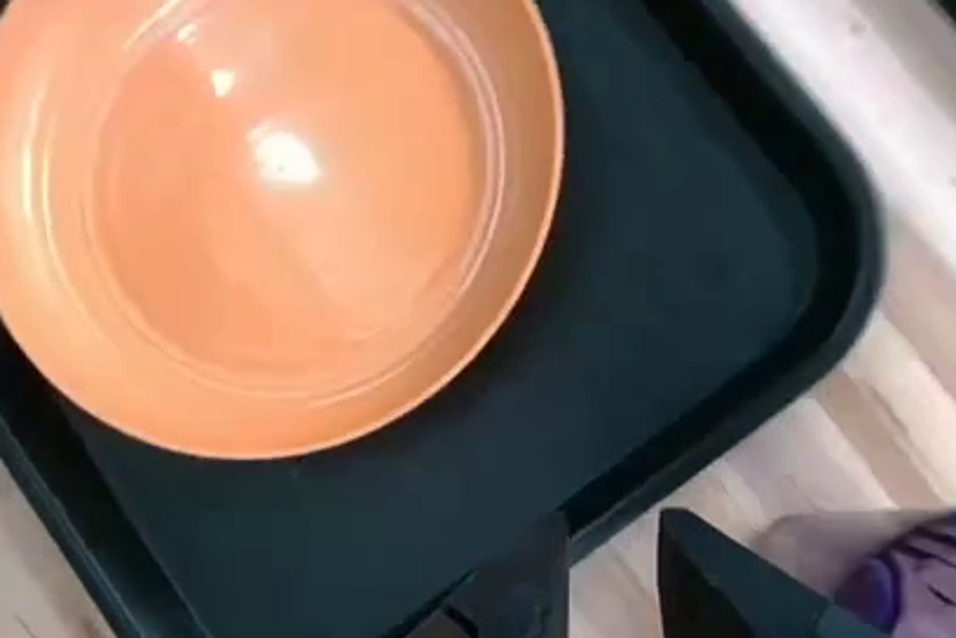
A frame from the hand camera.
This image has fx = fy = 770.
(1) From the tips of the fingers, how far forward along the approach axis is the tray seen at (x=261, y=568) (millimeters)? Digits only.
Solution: 191
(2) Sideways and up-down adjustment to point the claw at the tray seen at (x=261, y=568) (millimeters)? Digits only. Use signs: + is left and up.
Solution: (136, -126)
